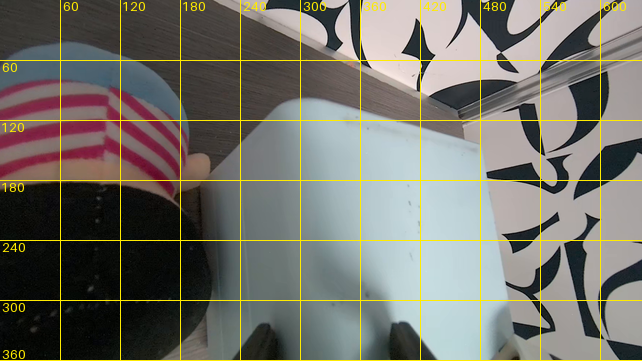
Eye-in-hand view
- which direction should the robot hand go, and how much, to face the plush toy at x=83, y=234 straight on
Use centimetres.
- Move 9.7 centimetres left and 3.2 centimetres up.
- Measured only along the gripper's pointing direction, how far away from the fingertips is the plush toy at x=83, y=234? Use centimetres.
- About 1.9 centimetres, forward only.
